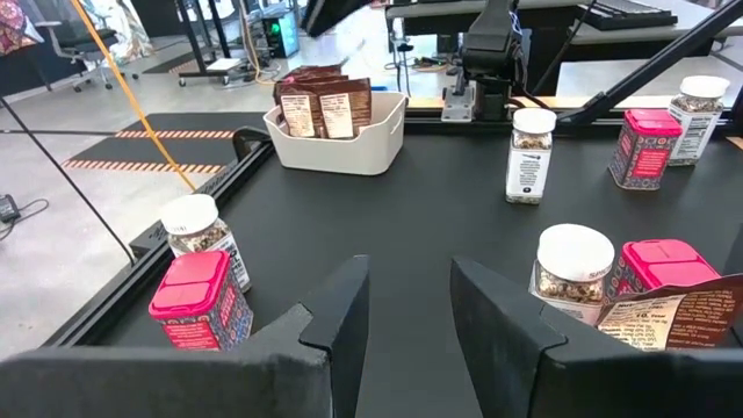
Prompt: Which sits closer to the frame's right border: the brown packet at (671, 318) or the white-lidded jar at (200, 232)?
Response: the brown packet

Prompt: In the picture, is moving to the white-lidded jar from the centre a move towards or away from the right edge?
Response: away from

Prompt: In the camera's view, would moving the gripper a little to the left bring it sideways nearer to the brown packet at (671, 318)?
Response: no

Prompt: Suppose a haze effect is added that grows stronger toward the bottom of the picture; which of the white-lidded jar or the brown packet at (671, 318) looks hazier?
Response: the brown packet

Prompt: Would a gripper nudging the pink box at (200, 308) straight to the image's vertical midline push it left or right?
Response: right

